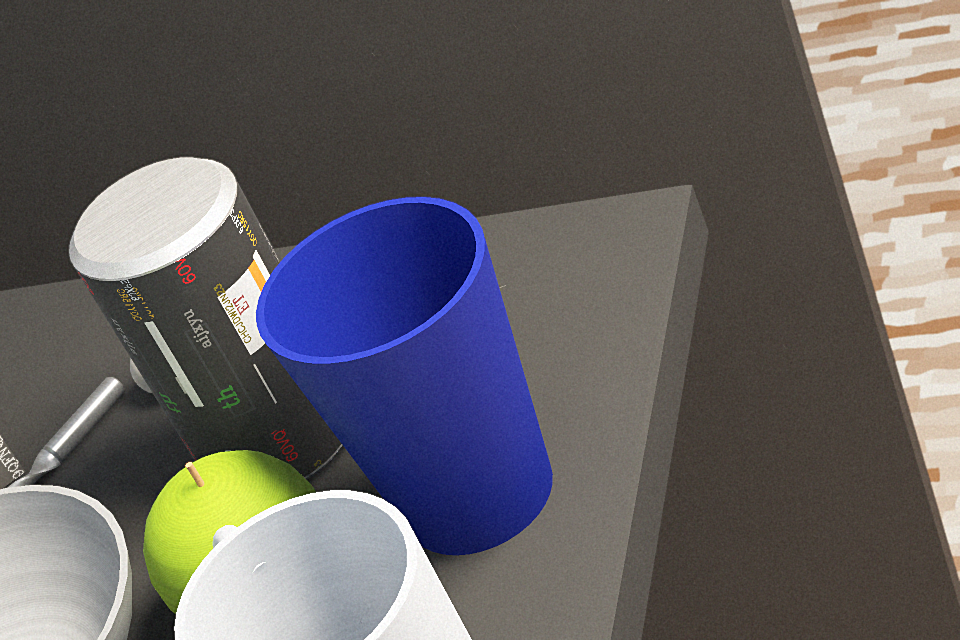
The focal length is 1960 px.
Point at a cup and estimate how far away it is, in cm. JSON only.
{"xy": [420, 387], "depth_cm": 63.2}
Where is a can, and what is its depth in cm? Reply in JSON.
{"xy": [197, 309], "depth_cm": 69.4}
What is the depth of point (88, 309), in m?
0.897
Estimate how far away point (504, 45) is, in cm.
102.9
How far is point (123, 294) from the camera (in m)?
0.689
